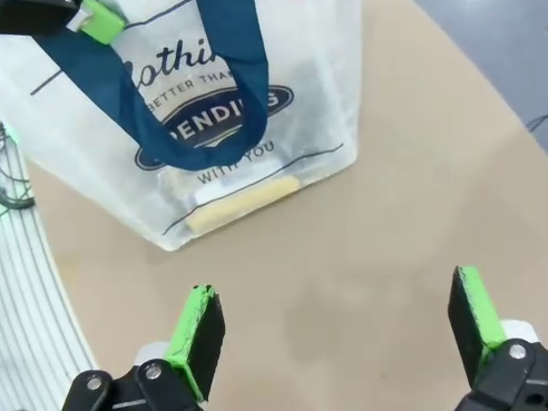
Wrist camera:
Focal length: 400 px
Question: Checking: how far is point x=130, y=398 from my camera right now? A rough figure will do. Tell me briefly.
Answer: The z-distance from the camera to point x=130, y=398 is 4in.

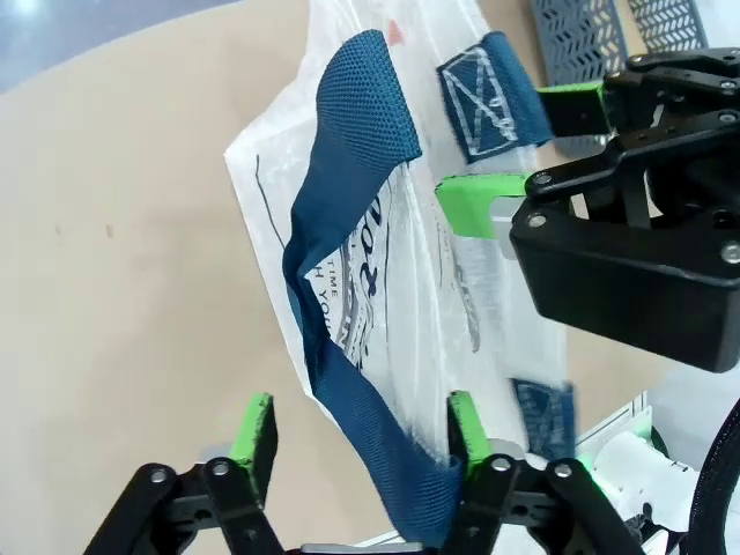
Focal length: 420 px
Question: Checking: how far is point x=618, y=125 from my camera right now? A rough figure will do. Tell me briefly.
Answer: The z-distance from the camera to point x=618, y=125 is 6in.

